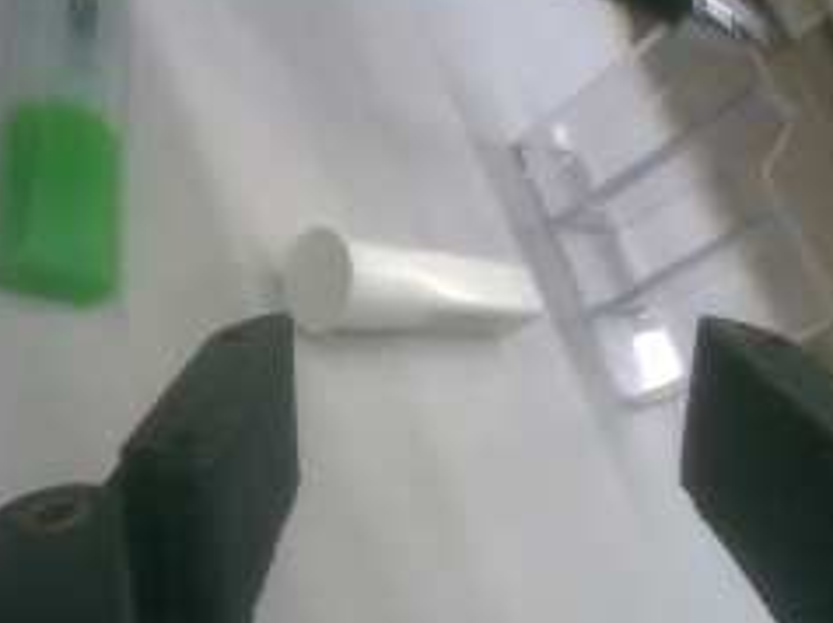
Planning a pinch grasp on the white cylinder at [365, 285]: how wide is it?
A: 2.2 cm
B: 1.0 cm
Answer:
A
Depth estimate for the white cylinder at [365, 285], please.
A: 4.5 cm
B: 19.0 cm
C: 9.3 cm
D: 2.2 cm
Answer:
B
